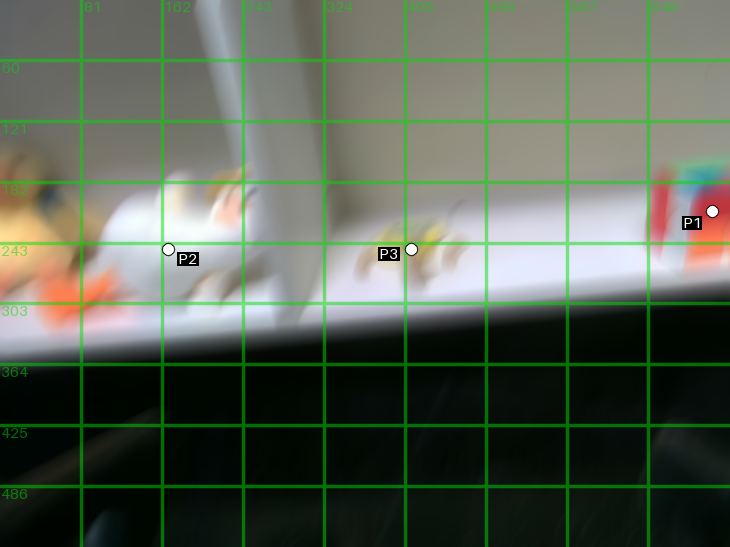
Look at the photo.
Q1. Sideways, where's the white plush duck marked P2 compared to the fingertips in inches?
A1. left by 6.4 inches

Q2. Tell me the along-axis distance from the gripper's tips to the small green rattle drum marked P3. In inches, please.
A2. approximately 10.7 inches

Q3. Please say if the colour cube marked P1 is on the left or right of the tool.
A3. right

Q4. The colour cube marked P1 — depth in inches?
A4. approximately 12.7 inches

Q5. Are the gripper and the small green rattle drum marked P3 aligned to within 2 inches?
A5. no

